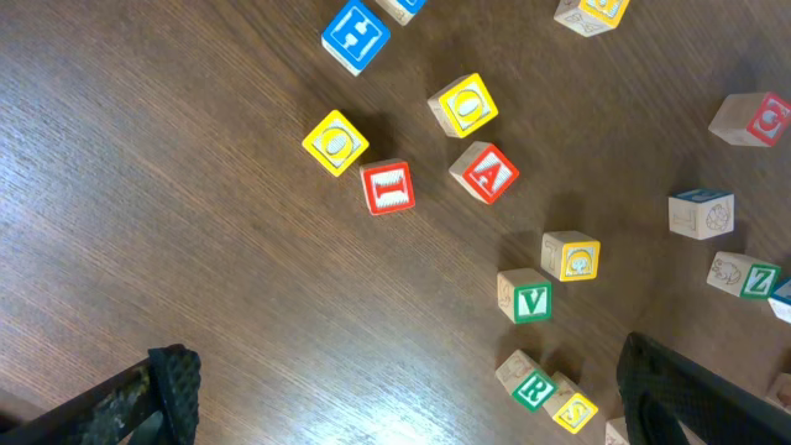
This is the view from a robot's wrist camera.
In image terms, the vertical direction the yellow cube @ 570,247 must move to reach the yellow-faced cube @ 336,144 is up.
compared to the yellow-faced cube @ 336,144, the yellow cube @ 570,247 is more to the right in this shot.
